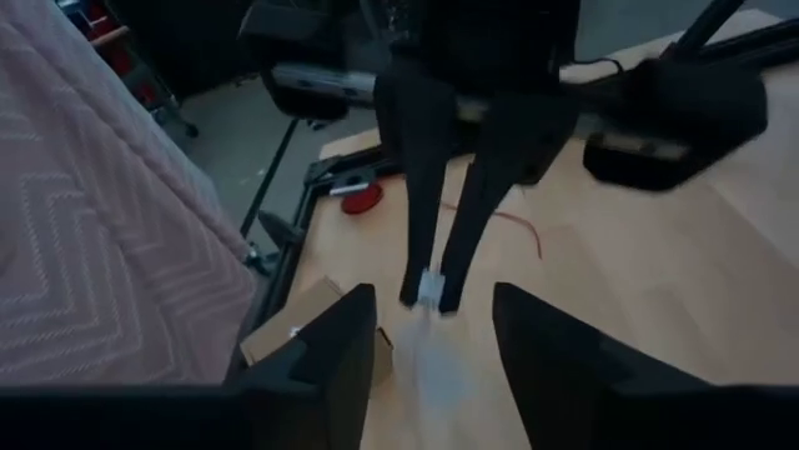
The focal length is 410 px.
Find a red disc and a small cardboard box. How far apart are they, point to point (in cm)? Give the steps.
Red disc: at (358, 201), depth ~ 56.2 cm
Small cardboard box: at (322, 294), depth ~ 39.0 cm
Gap in the image plane ~ 10.2 cm
Depth gap = 56.2 - 39.0 = 17.2 cm
Distance = sqrt(gap in the image plane**2 + depth gap**2) = sqrt(10.2**2 + 17.2**2) = 20.0 cm
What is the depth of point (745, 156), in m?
0.404
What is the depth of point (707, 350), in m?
0.285
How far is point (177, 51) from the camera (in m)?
3.990
